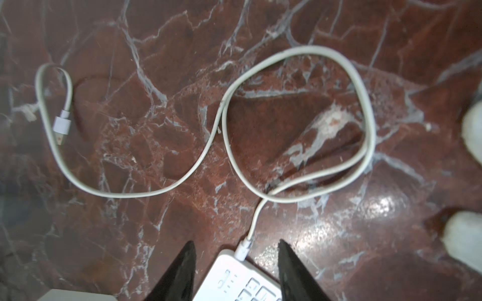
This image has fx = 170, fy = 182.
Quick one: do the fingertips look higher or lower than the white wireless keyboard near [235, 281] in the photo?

higher

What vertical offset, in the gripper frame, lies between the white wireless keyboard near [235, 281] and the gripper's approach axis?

9.6 cm down

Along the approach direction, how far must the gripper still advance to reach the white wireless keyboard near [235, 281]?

roughly 3.5 cm

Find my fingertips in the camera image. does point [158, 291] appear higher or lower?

lower

